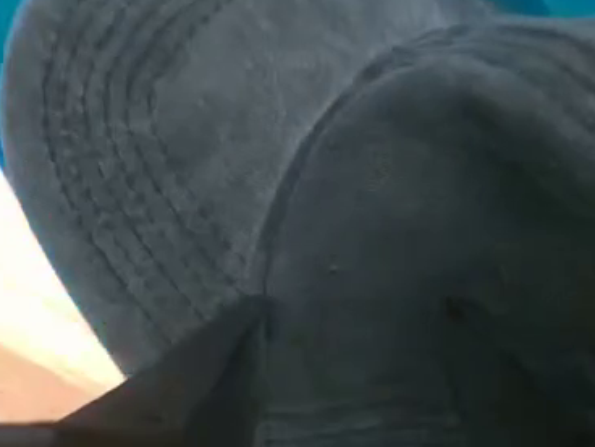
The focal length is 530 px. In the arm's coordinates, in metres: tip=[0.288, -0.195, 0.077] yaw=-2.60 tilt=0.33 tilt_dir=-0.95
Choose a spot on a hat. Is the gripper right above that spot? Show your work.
Hat: pixel (443, 258)
Where the gripper would land: (357, 310)
Error right in the picture ≈ 0.019 m
Error up in the picture ≈ 0.012 m
Picture right, in the arm's axes = (cos(yaw), sin(yaw)) = (cos(-2.60), sin(-2.60)) = (-0.857, -0.516)
Picture up, in the arm's axes = (-sin(yaw), cos(yaw)) = (0.516, -0.857)
Move = error right * picture right + error up * picture up = 0.019 * (-0.857, -0.516) + 0.012 * (0.516, -0.857) = (-0.010, -0.020) m
Target = tip + move = (0.288, -0.195) + (-0.010, -0.020) = (0.278, -0.215) m
Length of the move = sqrt((-0.010)^2 + (-0.020)^2) = 0.022 m
Lined up (within 0.02 m)? 0.022 >= 0.02, so no
